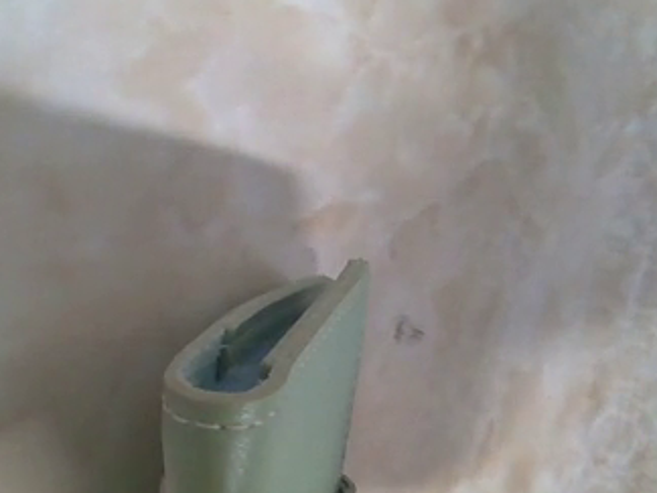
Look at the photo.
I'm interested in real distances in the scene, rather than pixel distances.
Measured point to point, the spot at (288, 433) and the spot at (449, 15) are 4.8 inches apart.
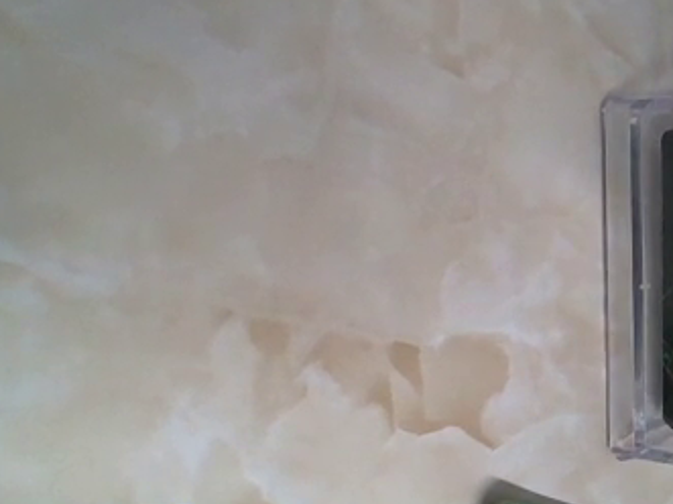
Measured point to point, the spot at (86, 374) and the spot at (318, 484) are 2.3 inches apart.
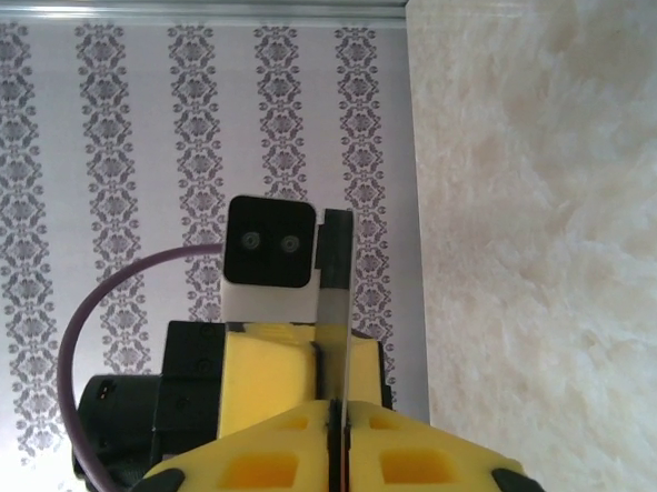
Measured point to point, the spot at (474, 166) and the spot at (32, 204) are 25.1 inches apart.
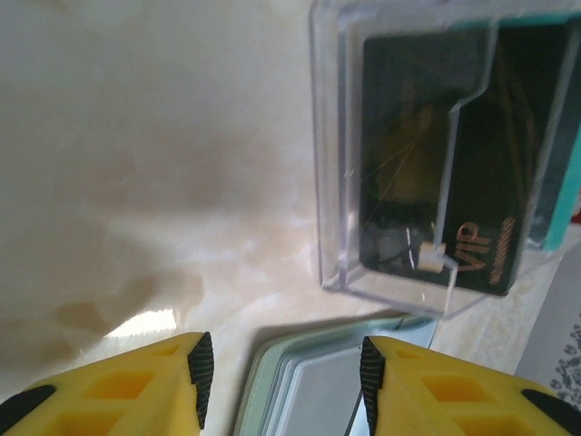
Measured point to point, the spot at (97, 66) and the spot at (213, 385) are 4.2 inches apart.
